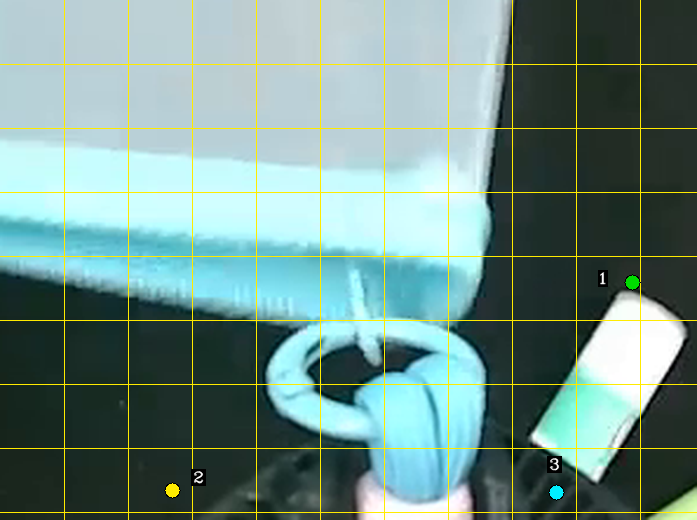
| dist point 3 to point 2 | 0.147 meters |
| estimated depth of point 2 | 0.248 meters |
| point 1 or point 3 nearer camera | point 3 |
